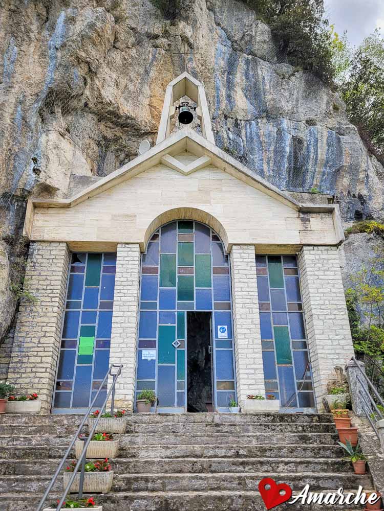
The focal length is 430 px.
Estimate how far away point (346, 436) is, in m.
6.541
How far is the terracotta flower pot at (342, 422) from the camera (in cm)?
689.1
